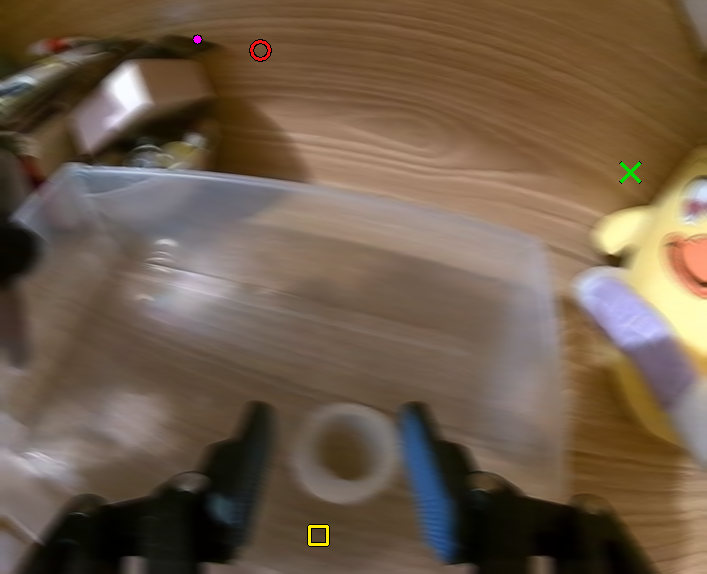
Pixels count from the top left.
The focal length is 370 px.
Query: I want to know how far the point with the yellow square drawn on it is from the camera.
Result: It's 13 cm away.
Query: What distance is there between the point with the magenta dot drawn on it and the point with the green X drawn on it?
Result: It's about 31 cm.
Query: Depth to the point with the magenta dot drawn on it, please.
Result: 20 cm or so.
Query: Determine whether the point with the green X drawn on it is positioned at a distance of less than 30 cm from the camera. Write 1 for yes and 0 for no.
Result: 1
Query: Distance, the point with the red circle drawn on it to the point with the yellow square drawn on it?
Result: Around 28 cm, point to point.
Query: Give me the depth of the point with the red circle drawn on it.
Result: Roughly 20 cm.
